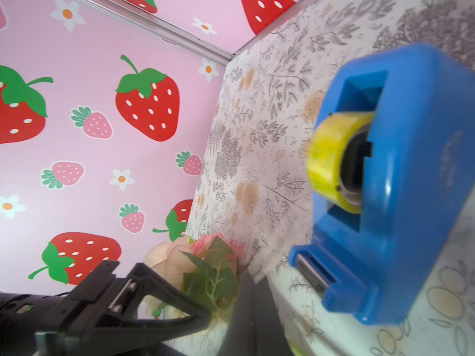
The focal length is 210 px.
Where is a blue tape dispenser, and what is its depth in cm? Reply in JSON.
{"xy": [406, 127], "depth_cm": 7.3}
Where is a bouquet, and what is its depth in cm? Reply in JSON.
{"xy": [196, 265], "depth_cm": 21.7}
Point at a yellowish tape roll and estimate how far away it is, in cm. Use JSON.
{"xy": [343, 125], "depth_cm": 8.7}
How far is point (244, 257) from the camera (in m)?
0.266
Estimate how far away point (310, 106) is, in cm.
20.5
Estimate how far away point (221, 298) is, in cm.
20.3
